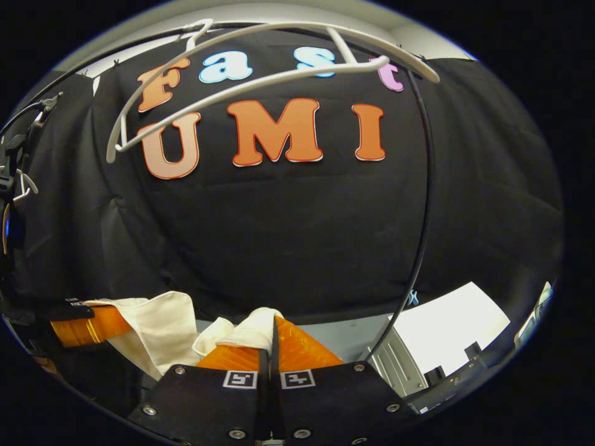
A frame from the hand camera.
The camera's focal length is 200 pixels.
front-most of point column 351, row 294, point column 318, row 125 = point column 318, row 125
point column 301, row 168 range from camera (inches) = 32.3
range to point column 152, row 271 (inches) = 35.0
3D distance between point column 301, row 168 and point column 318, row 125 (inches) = 9.2
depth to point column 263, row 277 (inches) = 40.1
